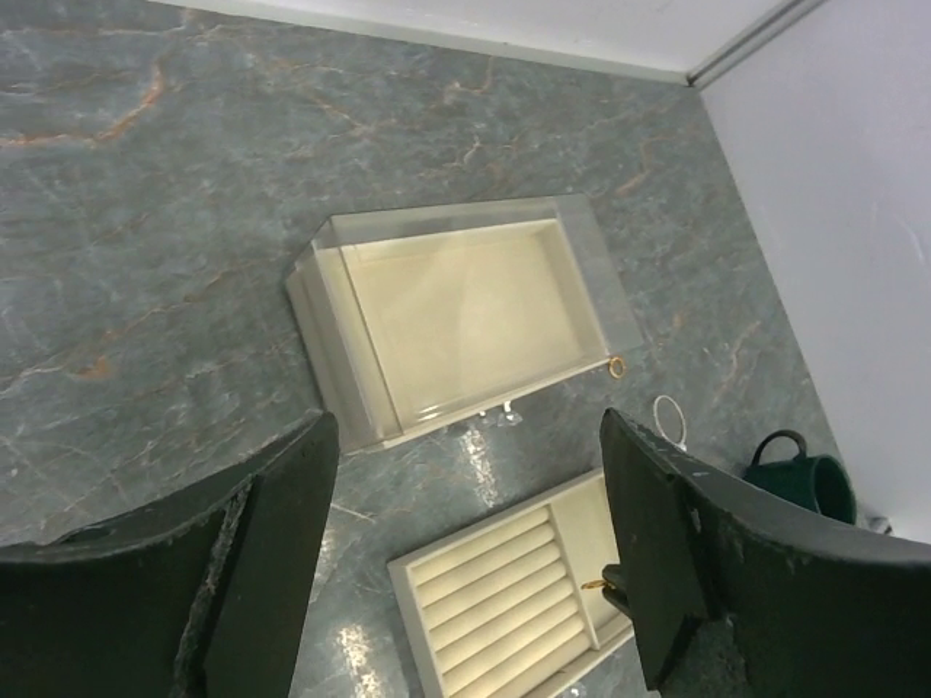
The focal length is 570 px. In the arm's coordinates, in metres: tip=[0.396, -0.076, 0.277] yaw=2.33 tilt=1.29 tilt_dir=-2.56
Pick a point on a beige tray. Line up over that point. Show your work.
Beige tray: at (502, 624)
Where the gripper would land: (255, 507)
Offset right in the picture ~ 0.185 m
Offset up in the picture ~ -0.076 m
Picture right, in the arm's axes = (cos(yaw), sin(yaw)) = (cos(2.33), sin(2.33)) = (-0.688, 0.725)
Picture up, in the arm's axes = (-sin(yaw), cos(yaw)) = (-0.725, -0.688)
Move = offset right * picture right + offset up * picture up = 0.185 * (-0.688, 0.725) + (-0.076) * (-0.725, -0.688) = (-0.072, 0.186) m
New position = tip + move = (0.396, -0.076) + (-0.072, 0.186) = (0.324, 0.110) m
Distance to move = sqrt((-0.072)**2 + 0.186**2) = 0.199 m
Lined up before the move (within 0.02 m)? 0.199 >= 0.02, so no
